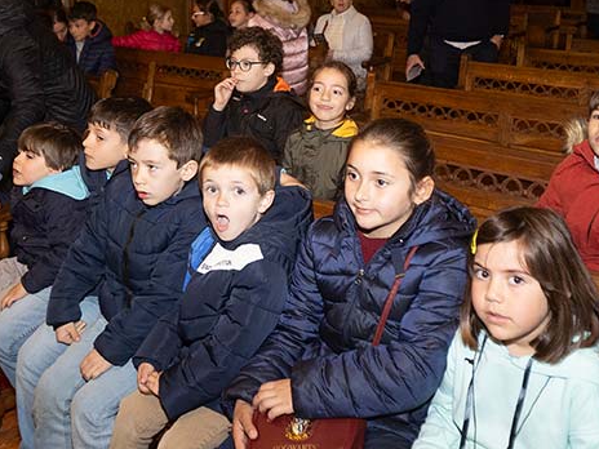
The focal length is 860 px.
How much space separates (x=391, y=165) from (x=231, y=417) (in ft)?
2.66

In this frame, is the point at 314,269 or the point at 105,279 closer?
the point at 314,269

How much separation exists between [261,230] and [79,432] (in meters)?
0.78

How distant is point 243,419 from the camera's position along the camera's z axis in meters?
2.08

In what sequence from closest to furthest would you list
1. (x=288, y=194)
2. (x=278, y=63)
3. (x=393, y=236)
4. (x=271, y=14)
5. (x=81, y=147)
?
1. (x=393, y=236)
2. (x=288, y=194)
3. (x=81, y=147)
4. (x=278, y=63)
5. (x=271, y=14)

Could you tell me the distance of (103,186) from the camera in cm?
308

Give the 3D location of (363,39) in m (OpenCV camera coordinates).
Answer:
(0.47, -1.38, 6.26)

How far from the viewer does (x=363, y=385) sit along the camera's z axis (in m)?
1.98

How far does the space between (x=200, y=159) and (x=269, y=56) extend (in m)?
1.39

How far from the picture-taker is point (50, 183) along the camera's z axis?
3.15 m

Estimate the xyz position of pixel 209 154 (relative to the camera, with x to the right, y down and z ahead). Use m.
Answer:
(-0.25, -0.20, 2.37)

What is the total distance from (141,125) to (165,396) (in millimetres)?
796

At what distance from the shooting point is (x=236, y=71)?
3.85 meters

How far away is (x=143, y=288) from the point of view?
2.59 m

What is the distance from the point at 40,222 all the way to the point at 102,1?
6.26 m

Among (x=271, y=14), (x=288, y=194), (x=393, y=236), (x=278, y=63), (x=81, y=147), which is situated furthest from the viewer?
(x=271, y=14)

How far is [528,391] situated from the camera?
5.76ft

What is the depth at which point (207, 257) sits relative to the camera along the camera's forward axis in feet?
7.90

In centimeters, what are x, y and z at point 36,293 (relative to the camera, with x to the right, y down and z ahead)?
(-92, 24, 303)

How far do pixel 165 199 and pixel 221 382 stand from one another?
624 millimetres

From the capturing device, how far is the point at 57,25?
6.48 metres

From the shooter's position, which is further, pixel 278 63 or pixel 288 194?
pixel 278 63

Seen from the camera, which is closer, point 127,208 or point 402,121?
point 402,121
